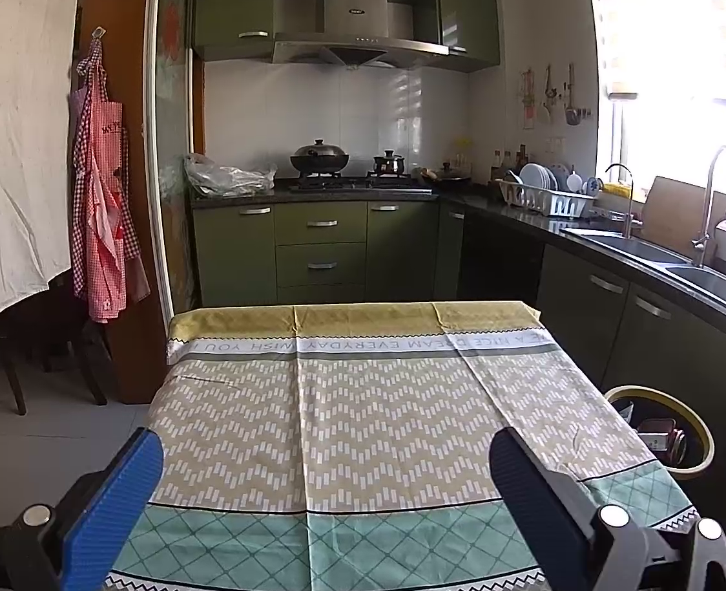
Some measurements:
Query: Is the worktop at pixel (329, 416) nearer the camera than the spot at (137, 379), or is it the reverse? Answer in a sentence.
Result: The worktop at pixel (329, 416) is nearer.
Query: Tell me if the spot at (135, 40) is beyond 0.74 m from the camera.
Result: Yes
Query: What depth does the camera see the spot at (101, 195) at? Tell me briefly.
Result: Maybe 1.10 m.
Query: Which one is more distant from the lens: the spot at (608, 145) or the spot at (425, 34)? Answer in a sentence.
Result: The spot at (425, 34) is further away.
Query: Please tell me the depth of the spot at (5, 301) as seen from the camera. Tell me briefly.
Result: Maybe 0.71 m.
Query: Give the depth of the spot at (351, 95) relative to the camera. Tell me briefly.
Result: Roughly 2.24 m from the viewpoint.
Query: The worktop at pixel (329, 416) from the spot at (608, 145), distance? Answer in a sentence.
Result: I get 1.84 m.
